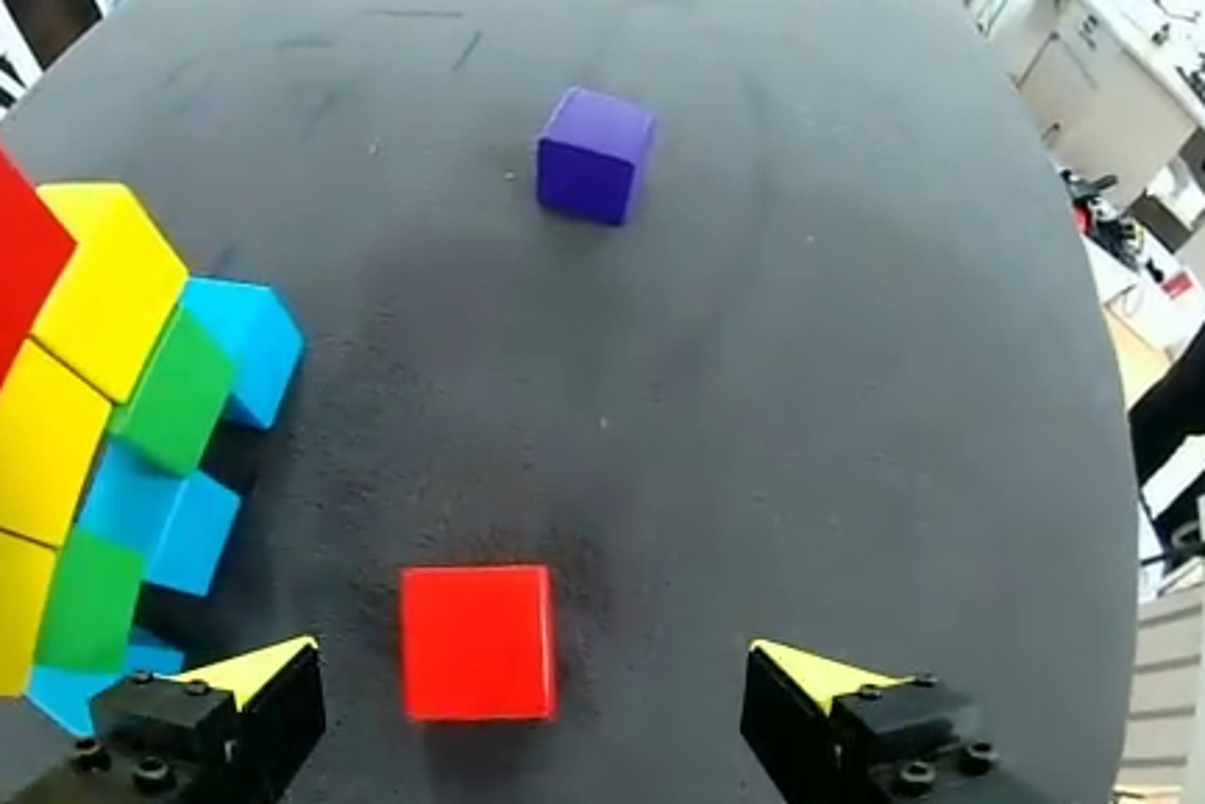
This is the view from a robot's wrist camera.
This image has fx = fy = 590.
Q1. Give me the width of the red cube @ (x=477, y=618), please. Tell me briefly.
A1. About 2.9 cm.

Q2. Judging from the image, how far is the yellow cube @ (x=118, y=290) from the red cube @ (x=477, y=618)? Tell me briefly.
A2. roughly 9.2 cm

Q3. For this image, determine the depth of the purple cube @ (x=594, y=151). Tell me briefly.
A3. Estimated at 15.9 cm.

Q4. For the log: distance between the purple cube @ (x=594, y=151) and the green cube @ (x=165, y=421)? Answer in a sentence.
A4. They're about 13.6 cm apart.

Q5. Which is further into the scene, the red cube @ (x=477, y=618) or the yellow cube @ (x=118, y=290)? Answer in a sentence.
A5. The red cube lies farther out.

